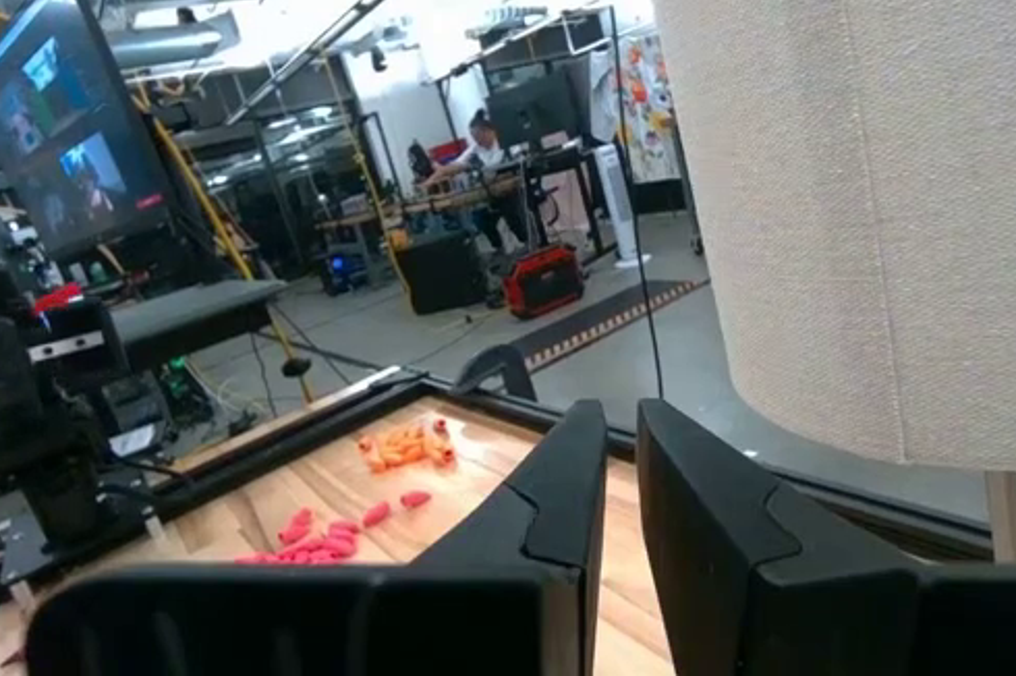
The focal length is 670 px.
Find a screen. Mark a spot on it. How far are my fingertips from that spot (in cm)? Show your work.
Where the fingertips would meet: pixel (629, 420), depth ≈ 10.9 cm
Screen: pixel (67, 129), depth ≈ 107.9 cm
Forward = object depth - fingertip depth = 107.9 - 10.9 = 97.0 cm
Right of the fingertips ≈ -81.6 cm
Down from the fingertips ≈ -30.4 cm
Total distance = sqrt(forward^2 + right^2 + down^2) = sqrt(97.0^2 + (-81.6)^2 + (-30.4)^2) = 130.4 cm
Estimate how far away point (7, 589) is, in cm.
58.2
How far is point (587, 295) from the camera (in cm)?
430.1
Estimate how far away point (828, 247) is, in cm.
15.3
